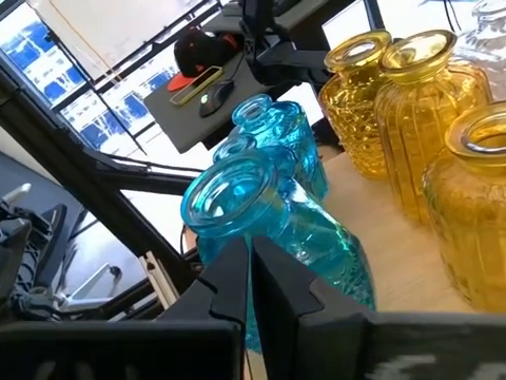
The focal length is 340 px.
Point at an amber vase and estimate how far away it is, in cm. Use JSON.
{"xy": [347, 96], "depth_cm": 24.5}
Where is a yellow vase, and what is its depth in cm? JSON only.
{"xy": [435, 88], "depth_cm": 17.6}
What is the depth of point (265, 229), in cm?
13.7
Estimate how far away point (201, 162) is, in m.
0.826
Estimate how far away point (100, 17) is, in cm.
247.0
